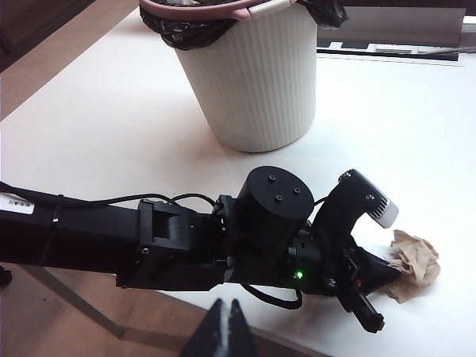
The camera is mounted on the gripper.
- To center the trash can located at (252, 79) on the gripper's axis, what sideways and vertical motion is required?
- left: 0.7 cm / down: 6.9 cm
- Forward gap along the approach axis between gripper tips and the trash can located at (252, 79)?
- 39.7 cm
